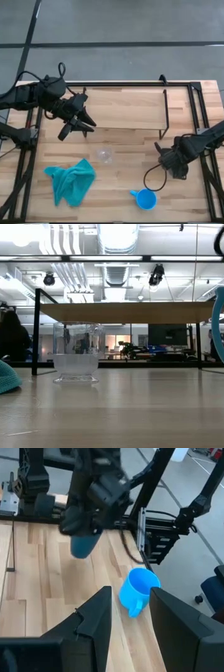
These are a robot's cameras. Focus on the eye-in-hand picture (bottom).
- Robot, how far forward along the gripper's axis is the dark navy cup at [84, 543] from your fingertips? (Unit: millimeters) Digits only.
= 377
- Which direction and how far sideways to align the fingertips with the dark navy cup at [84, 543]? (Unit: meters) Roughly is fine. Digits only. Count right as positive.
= -0.08
